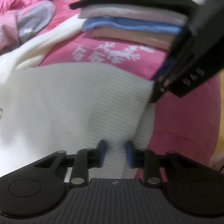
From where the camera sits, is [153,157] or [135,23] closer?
[153,157]

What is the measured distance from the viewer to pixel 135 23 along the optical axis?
19.6 cm

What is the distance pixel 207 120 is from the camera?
6.18 inches

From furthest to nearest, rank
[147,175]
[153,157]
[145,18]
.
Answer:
[145,18], [153,157], [147,175]

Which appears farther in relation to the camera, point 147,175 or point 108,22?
point 108,22

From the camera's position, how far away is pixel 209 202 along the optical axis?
0.037m

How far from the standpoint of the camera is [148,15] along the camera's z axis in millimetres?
169

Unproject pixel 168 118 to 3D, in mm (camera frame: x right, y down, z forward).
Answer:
(79, 10, 167)

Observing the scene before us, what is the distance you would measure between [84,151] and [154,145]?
3.86 inches

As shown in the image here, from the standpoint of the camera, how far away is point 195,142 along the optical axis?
0.487ft

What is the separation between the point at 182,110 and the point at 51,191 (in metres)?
0.183

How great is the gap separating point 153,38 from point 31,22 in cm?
49.7

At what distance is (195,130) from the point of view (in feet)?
0.506

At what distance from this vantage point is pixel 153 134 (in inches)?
6.48

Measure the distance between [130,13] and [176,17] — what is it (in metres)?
0.080

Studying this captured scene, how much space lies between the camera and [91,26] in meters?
0.222

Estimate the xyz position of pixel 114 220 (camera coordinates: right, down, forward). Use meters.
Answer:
(0.000, 0.044, 0.038)
